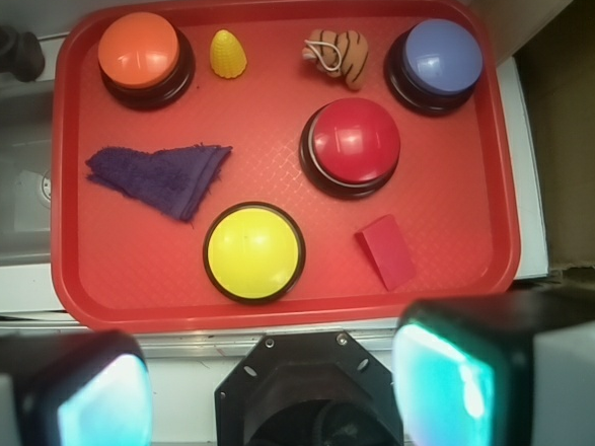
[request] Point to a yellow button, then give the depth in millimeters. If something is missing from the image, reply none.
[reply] 253,251, 271 millimeters
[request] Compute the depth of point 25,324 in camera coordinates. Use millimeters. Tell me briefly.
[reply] About 290 millimeters from the camera.
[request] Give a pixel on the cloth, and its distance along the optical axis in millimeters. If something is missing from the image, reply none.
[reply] 159,176, 309 millimeters
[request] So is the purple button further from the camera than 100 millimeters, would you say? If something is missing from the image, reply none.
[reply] Yes
